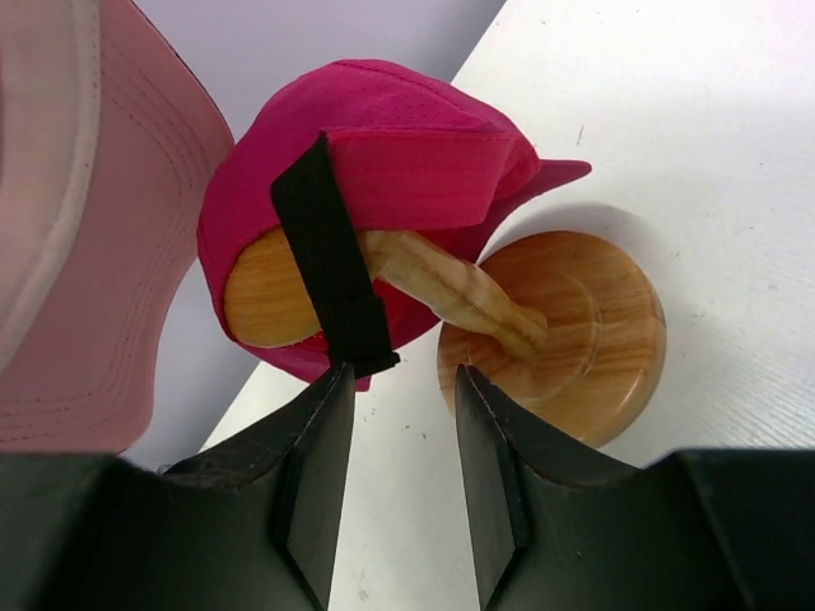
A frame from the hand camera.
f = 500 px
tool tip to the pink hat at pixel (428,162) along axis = 4.8 cm
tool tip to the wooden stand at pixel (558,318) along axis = 11.2 cm
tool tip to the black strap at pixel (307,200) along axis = 2.8 cm
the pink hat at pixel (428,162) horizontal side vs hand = right
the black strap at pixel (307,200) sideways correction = left by 2.4 cm
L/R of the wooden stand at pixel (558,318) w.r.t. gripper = right
